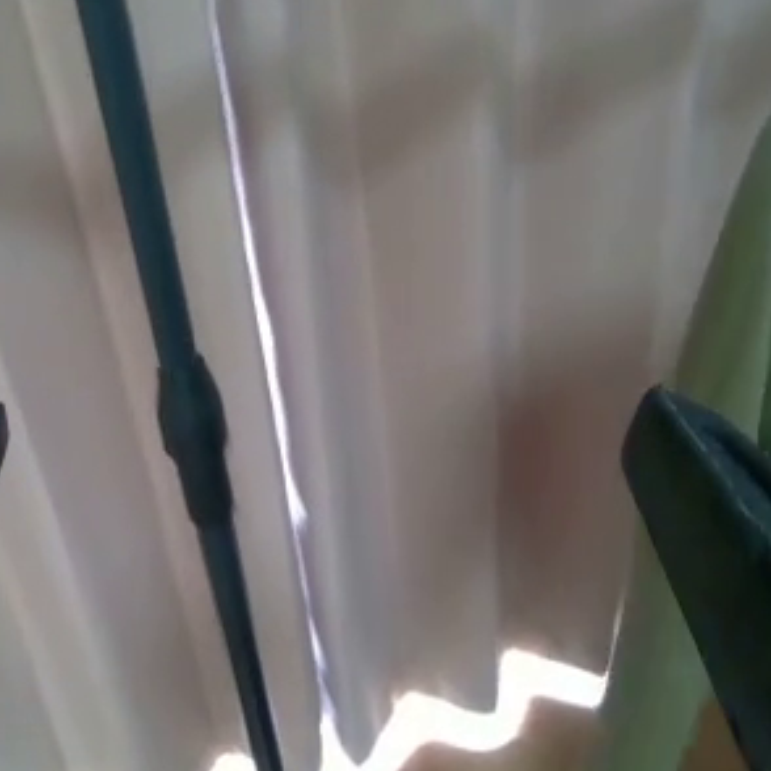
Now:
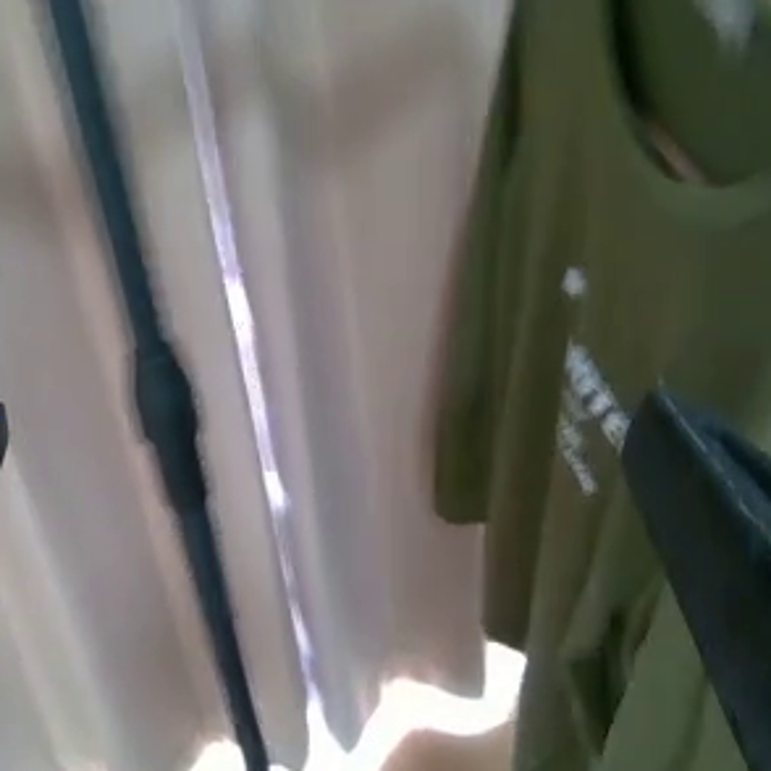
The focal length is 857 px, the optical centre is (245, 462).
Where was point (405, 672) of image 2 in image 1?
[417, 686]
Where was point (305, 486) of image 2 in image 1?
[324, 501]
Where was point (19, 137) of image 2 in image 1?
[51, 150]
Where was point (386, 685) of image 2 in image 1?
[399, 699]
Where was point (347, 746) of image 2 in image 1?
[358, 759]
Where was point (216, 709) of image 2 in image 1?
[232, 720]
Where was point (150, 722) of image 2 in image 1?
[163, 732]
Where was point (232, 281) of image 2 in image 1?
[258, 299]
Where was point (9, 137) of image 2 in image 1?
[41, 150]
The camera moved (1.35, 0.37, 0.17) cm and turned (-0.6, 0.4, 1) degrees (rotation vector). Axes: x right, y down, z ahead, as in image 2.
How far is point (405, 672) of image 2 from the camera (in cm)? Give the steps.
Match in image 1: (417, 686)
Lens distortion: small
With the camera's turn undone = (417, 686) rotated by (0.6, -0.4, -1) degrees = (414, 673)
Disparity in x = 414 - 405 = 9 px, too small to triangulate
Depth ≈ 106.3 cm
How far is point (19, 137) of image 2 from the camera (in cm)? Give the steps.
Match in image 1: (51, 150)
Lens distortion: small
With the camera's turn undone = (51, 150) rotated by (0.6, -0.4, -1) degrees = (38, 143)
Disparity in x = 38 - 19 = 19 px
Pixels from centre = 38 - 245 = -207 px
Depth = (focal length · move right - pixels from centre · move ahead) / disparity = (857 · 1.35 - (-207) · 0.17) / 19 = (1156.95 - (-35.19)) / 19 = 1192.14 / 19 = 62.7 cm
